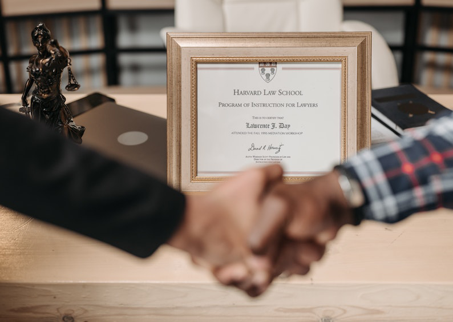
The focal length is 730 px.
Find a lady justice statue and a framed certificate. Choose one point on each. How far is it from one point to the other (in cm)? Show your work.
Lady justice statue: at (50, 85), depth ≈ 128.0 cm
Framed certificate: at (265, 104), depth ≈ 126.9 cm
Gap in the image plane ≈ 37.9 cm
Depth gap = 128.0 − 126.9 = 1.1 cm
Distance = √(gap in the image plane² + depth gap²) = √(37.9² + 1.1²) = 37.9 cm
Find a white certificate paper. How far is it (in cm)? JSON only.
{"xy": [269, 117], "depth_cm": 126.8}
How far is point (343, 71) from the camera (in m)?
1.254
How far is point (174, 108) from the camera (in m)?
1.253
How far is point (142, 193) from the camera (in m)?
0.949
